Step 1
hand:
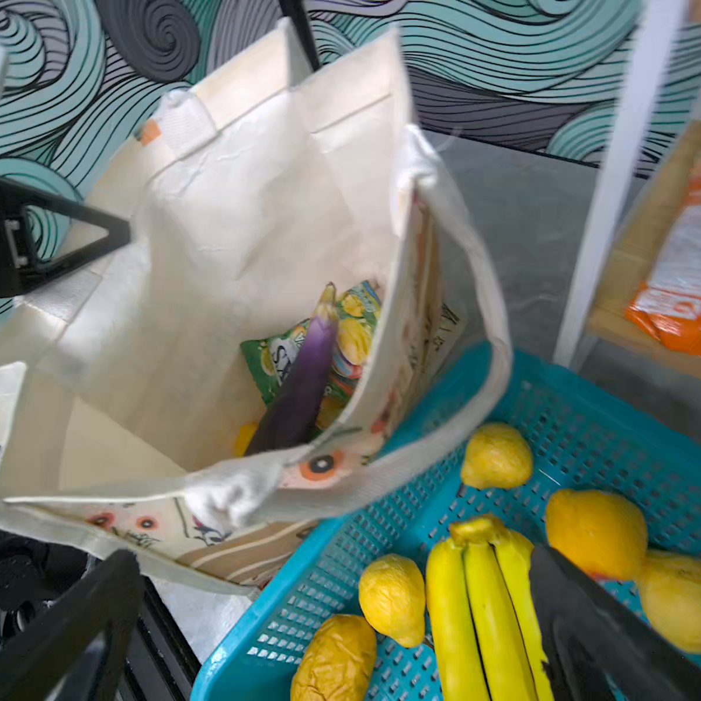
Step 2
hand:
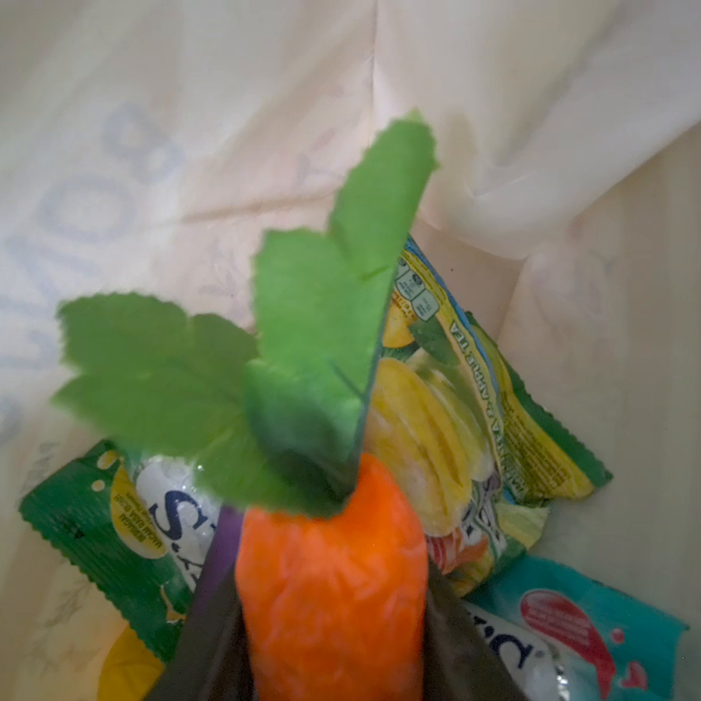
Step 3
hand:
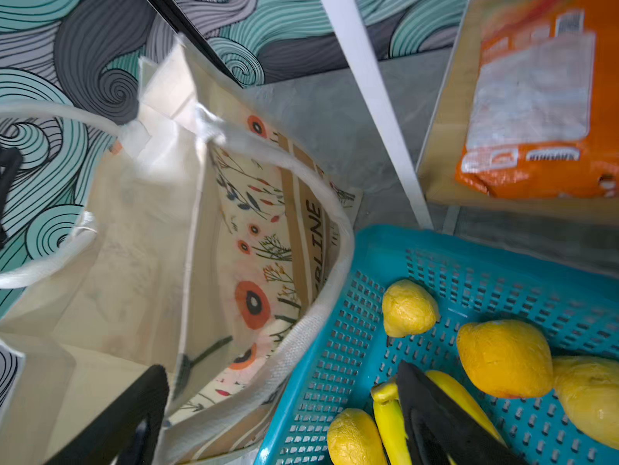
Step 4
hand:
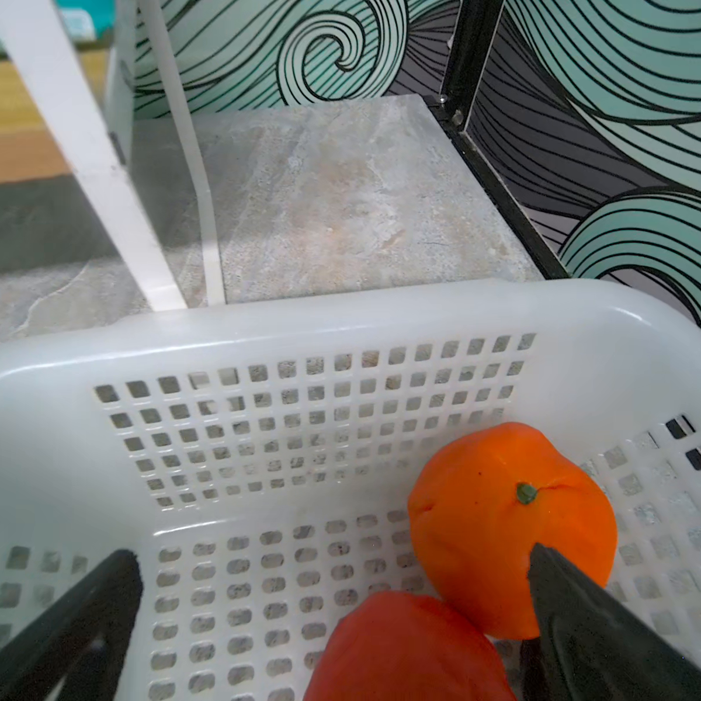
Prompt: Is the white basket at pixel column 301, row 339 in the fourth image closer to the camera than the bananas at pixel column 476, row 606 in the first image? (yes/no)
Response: yes

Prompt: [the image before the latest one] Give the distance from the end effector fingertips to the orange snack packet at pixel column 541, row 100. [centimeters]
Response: 20.7 cm

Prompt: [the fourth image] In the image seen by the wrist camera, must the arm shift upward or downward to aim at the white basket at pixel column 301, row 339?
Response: up

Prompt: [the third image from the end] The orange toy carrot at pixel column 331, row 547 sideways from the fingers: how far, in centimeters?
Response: 0.1 cm to the right

